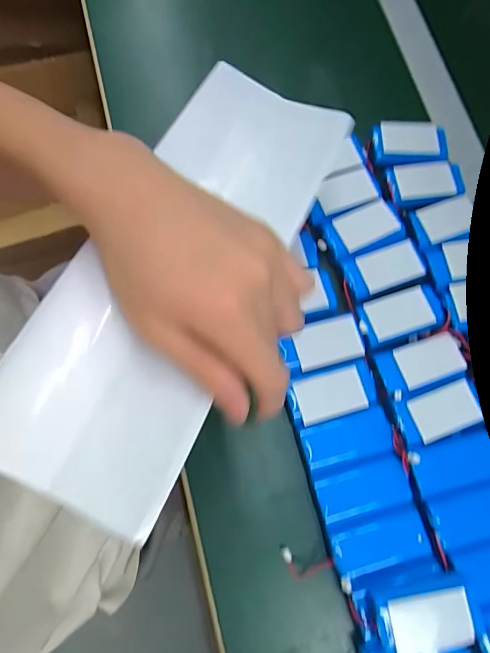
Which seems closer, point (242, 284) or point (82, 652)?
point (242, 284)

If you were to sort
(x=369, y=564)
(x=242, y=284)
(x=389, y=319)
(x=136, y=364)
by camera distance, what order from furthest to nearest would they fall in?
1. (x=389, y=319)
2. (x=369, y=564)
3. (x=136, y=364)
4. (x=242, y=284)

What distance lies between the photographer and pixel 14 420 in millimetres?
205

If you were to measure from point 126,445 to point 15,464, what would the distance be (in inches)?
2.09

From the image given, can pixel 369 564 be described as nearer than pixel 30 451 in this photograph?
No

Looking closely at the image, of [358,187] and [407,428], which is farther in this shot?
[358,187]

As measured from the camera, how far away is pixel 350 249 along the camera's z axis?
33.2 cm

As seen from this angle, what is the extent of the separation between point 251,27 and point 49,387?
656mm

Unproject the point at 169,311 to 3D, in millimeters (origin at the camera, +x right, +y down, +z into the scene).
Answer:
(-36, -7, 195)

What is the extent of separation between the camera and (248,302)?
186 millimetres

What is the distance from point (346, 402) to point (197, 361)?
0.145 m

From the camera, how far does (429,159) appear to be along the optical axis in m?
0.350

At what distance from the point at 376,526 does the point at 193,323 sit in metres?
0.207

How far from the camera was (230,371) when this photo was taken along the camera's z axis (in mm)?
197

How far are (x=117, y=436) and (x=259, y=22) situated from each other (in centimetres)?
66.9

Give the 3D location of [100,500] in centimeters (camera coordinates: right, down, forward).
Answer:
(-7.0, 8.4, 19.5)

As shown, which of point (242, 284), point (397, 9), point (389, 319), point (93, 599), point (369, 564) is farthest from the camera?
point (397, 9)

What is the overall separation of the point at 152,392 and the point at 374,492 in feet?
0.598

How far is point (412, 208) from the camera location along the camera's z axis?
1.138 ft

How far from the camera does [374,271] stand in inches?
12.80

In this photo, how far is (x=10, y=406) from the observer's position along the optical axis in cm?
20.6

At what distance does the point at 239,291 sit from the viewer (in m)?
0.186

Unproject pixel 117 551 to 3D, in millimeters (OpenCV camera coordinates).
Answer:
(-125, 220, 396)
